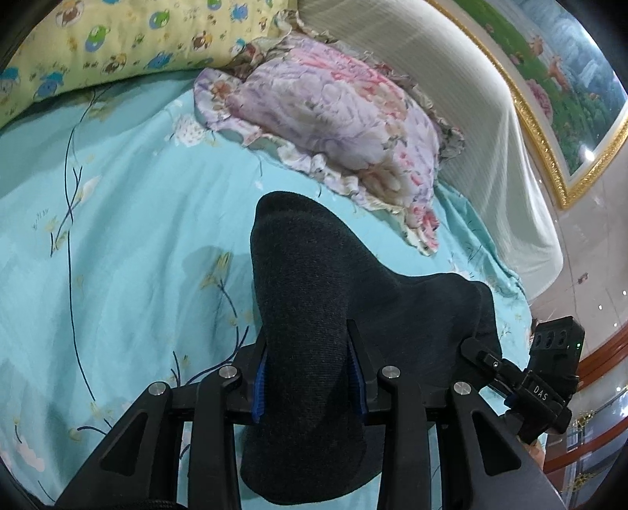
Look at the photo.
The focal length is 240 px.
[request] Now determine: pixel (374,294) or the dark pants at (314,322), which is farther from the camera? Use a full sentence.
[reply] Of pixel (374,294) and the dark pants at (314,322), the one sitting further away is pixel (374,294).
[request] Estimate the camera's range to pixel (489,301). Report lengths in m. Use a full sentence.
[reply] Pixel (489,301) is at a depth of 0.183 m.
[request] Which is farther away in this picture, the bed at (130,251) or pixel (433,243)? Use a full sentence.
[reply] Of the bed at (130,251) and pixel (433,243), the one with the larger depth is pixel (433,243).
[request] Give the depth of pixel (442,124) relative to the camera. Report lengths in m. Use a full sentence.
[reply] Seen from the camera, pixel (442,124) lies at a depth of 0.372 m.
